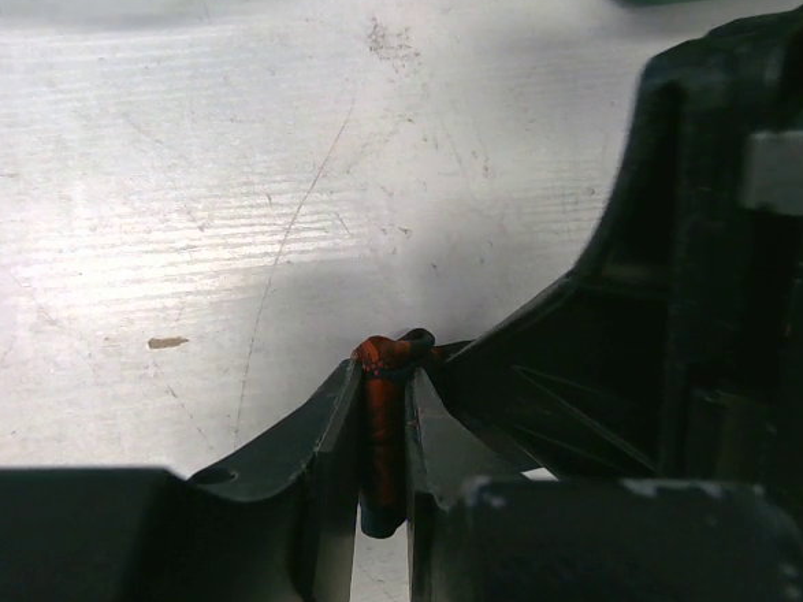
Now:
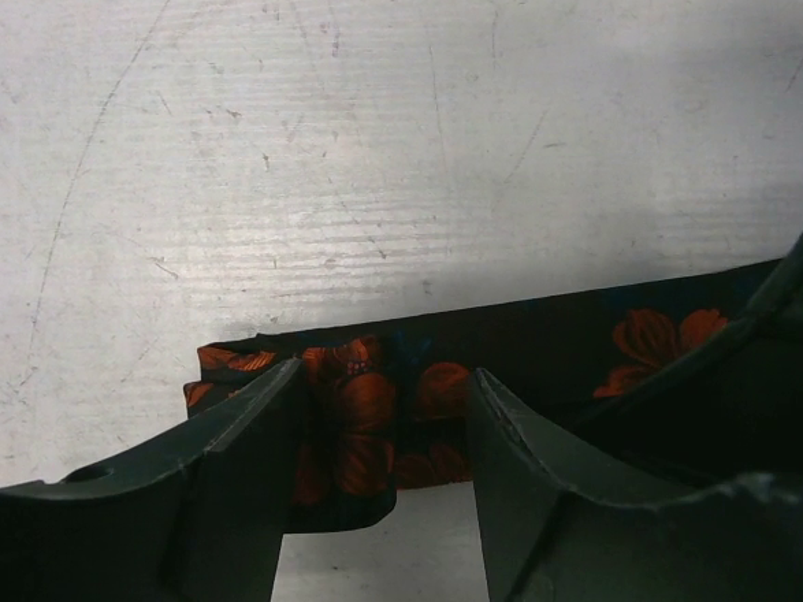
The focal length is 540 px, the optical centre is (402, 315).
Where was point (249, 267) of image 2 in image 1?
hidden
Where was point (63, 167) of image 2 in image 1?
[253, 287]
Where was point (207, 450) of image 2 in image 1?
on the gripper
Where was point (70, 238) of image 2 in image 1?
[265, 352]
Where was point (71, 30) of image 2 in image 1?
[252, 161]
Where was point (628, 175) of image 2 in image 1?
hidden
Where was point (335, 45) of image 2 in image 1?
[485, 169]
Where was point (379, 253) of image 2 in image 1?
hidden
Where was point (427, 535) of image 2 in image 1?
hidden
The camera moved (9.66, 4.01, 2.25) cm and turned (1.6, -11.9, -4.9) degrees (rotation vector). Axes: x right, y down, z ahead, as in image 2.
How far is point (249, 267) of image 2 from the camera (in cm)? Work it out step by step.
In image 1: hidden, so can't triangulate
Depth ≈ 17.0 cm
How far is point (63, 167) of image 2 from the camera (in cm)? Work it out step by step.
In image 1: (253, 287)
Lens distortion: small
Corrected for the turn = (253, 287) rotated by (-1.6, 11.9, 4.9) degrees = (371, 295)
Shift in x = 371 − 63 = 308 px
Pixels from centre = 371 − 402 = -31 px
Depth = (focal length × move right − pixels from centre × move ahead) ÷ shift = (540 × 9.66 − (-31) × 2.25) ÷ 308 = (5216.4 − (-69.75)) ÷ 308 = 5286.15 ÷ 308 = 17.2 cm
